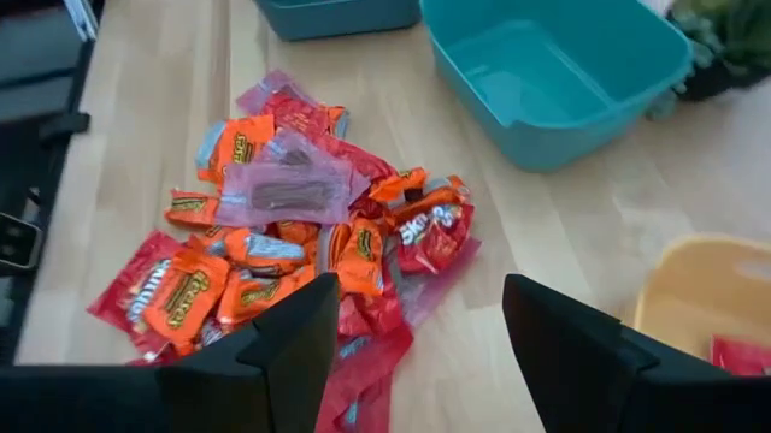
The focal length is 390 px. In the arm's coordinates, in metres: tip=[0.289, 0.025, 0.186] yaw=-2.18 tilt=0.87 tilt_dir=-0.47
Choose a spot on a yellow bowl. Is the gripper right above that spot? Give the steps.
Yellow bowl: pixel (706, 295)
Where the gripper would land: (447, 373)
Error right in the picture: about 0.175 m
Error up in the picture: about 0.043 m
Picture right, in the arm's axes = (cos(yaw), sin(yaw)) = (cos(-2.18), sin(-2.18)) = (-0.572, -0.820)
Picture up, in the arm's axes = (-sin(yaw), cos(yaw)) = (0.820, -0.572)
Move = error right * picture right + error up * picture up = 0.175 * (-0.572, -0.820) + 0.043 * (0.820, -0.572) = (-0.065, -0.168) m
Goal = tip + move = (0.289, 0.025) + (-0.065, -0.168) = (0.224, -0.143) m
Length of the move = sqrt((-0.065)^2 + (-0.168)^2) = 0.180 m
Lined up (within 0.02 m)? 0.180 >= 0.02, so no
